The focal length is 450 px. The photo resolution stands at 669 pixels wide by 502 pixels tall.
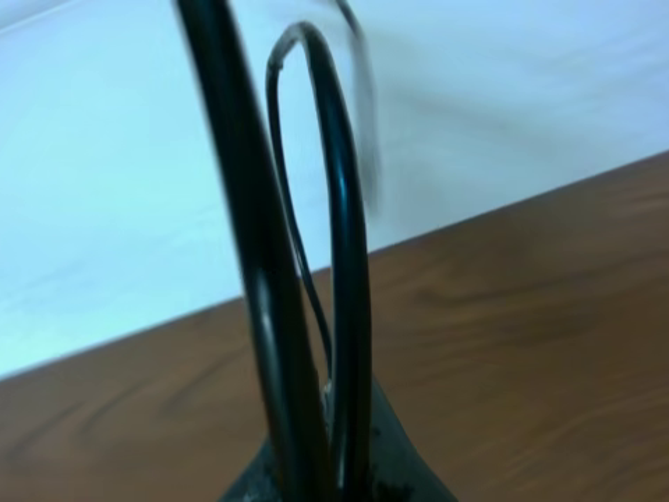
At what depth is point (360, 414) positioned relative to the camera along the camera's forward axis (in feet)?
0.233

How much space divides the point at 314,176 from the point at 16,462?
18.24 inches

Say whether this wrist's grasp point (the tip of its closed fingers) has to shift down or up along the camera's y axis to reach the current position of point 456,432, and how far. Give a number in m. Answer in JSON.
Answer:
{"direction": "down", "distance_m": 0.131}

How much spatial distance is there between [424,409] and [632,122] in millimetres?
356

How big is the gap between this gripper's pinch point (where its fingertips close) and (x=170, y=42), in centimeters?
27.5

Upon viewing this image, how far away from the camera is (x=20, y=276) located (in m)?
0.422

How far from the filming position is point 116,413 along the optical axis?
499mm

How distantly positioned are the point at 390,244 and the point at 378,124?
18.0cm

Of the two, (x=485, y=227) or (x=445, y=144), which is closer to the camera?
(x=445, y=144)

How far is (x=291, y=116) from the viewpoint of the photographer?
0.353 metres

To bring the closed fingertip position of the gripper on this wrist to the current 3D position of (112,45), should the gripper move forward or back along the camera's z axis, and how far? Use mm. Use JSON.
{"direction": "forward", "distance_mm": 184}

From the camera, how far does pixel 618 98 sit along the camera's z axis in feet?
1.411

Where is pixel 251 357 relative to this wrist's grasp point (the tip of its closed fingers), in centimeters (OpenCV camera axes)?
(-8.9, 8.3, 40.3)

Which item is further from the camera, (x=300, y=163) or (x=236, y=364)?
(x=236, y=364)

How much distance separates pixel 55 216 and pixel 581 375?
0.486 m

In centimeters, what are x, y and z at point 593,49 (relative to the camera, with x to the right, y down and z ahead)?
(21.3, -16.7, 37.5)

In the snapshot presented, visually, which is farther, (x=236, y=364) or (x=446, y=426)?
(x=236, y=364)

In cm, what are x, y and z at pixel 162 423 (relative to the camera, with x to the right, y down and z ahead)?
(-18.5, 18.5, 48.1)

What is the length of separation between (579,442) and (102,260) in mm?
461

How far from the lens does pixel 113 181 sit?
361 millimetres

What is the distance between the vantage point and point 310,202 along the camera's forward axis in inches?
17.14

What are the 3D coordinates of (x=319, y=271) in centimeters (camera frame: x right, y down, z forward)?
(-1.8, 2.3, 52.7)

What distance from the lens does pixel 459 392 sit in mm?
432

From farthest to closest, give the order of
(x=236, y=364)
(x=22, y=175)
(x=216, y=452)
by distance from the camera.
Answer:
(x=236, y=364) > (x=216, y=452) > (x=22, y=175)

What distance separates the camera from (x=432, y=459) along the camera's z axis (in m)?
0.406

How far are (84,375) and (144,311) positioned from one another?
4.62 inches

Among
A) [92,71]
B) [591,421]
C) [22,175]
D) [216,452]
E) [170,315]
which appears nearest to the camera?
[92,71]
